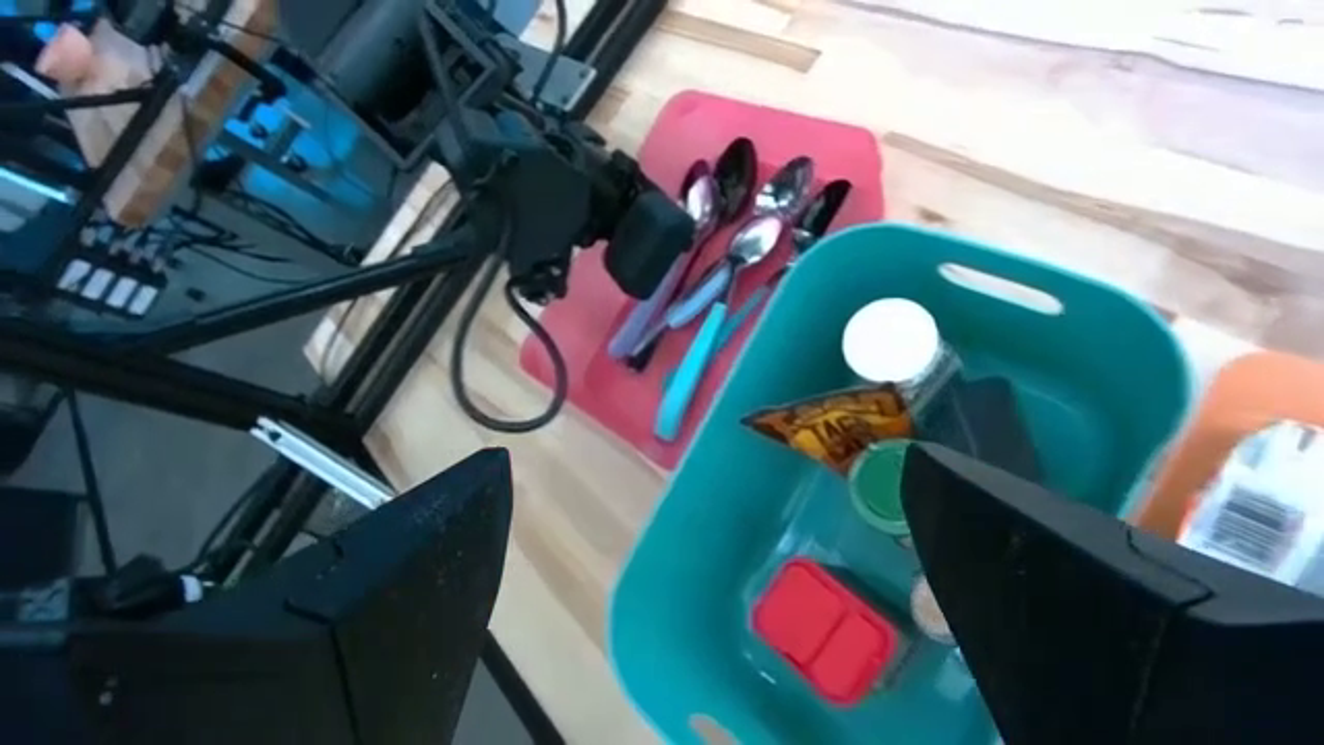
Panning which way, right or left, would carry the white round lid out of view before it ever reaches the centre?
Left
Seen through the front of a slide of this image, which side holds the white round lid, left or right?
Right
